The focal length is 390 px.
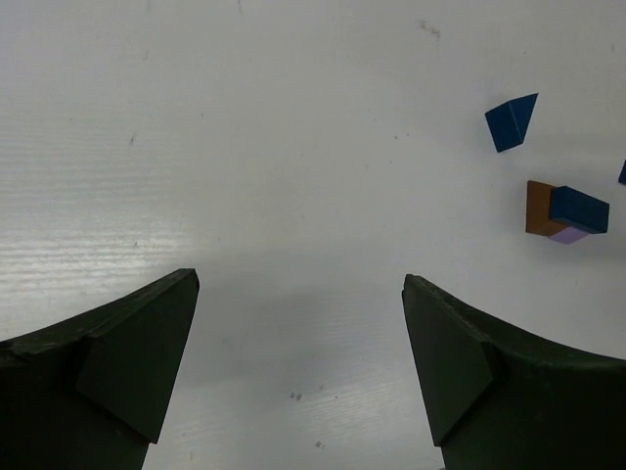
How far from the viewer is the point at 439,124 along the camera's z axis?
0.345m

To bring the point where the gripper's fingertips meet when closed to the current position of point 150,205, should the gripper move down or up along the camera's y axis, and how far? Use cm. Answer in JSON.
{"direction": "up", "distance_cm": 3.9}

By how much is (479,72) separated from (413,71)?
78mm

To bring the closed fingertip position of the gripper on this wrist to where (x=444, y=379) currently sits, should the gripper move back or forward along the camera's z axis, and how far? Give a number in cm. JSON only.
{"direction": "back", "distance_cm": 4.7}

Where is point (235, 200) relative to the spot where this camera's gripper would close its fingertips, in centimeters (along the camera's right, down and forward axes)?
(-5.0, -4.4, 12.6)

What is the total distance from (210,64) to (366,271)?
19.5cm

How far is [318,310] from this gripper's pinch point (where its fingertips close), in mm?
146

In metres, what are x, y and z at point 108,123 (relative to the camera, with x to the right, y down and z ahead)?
(-0.135, -0.075, 0.250)

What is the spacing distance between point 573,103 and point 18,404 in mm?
512

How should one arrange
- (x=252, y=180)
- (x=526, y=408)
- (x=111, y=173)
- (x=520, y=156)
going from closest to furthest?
(x=526, y=408)
(x=111, y=173)
(x=252, y=180)
(x=520, y=156)

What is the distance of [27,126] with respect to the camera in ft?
0.768

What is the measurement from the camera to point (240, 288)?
0.271m

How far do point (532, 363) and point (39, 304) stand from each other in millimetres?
261

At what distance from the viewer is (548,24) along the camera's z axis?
40.8 cm

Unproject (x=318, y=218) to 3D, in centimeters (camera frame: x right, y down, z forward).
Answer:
(0.4, -1.5, 29.6)

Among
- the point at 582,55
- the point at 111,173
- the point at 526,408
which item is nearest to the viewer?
the point at 526,408

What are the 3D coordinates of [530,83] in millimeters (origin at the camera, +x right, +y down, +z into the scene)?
(224, -159, 391)

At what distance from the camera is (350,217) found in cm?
30.6

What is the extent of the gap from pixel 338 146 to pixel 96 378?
25.7 centimetres

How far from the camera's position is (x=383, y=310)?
310mm

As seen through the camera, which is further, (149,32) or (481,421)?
(149,32)

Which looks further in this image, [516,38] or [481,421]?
[516,38]

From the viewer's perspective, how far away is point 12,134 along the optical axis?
0.758 feet

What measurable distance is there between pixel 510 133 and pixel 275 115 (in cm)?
21.7

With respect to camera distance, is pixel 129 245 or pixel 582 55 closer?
pixel 129 245

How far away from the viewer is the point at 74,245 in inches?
9.36

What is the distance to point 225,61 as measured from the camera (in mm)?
281
